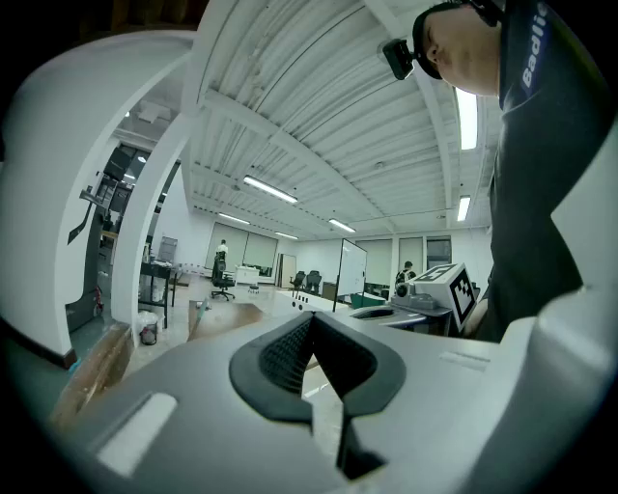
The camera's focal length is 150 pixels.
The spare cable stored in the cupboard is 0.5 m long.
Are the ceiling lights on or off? The ceiling lights are on.
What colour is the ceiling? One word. White
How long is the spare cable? The spare cable is 0.5 m long.
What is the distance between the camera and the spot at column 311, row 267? 19.0 feet.
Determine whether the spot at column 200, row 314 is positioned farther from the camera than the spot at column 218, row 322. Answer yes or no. No.
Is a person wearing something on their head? Yes, a head-mounted device.
